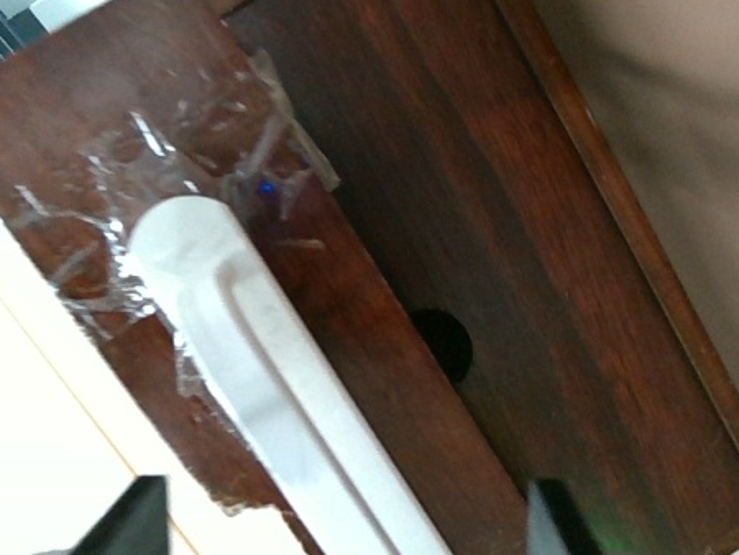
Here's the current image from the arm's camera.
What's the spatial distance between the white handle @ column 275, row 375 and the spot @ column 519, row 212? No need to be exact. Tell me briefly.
Estimated: 14cm.

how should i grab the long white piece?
grip it across its narrow width and pull gently, since there's tape around its end.

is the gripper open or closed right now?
it's open, with its two dark fingertips well apart at the bottom of the view.

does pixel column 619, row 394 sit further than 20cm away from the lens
yes

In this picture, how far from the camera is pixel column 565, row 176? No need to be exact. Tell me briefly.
Around 27cm.

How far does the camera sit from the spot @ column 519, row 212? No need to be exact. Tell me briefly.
Roughly 28cm.

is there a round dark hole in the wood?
yes, there's a round dark hole in the wooden panel.

